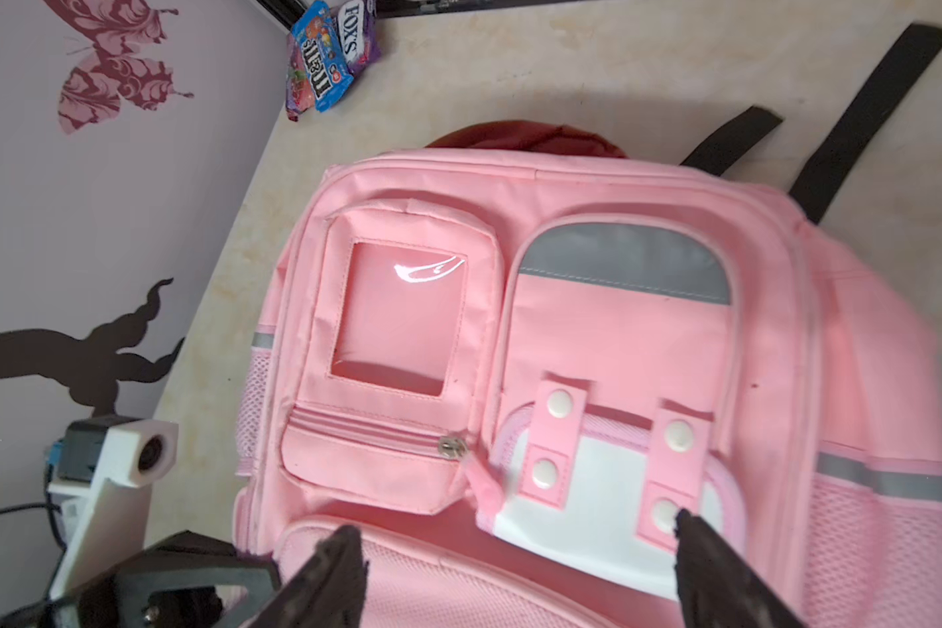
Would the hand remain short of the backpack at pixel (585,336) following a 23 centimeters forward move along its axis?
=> No.
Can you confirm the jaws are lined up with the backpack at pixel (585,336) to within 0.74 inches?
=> No.
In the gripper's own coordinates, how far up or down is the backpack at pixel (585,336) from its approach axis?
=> 3.3 centimeters down.
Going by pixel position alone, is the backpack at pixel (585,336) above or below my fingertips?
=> Above.
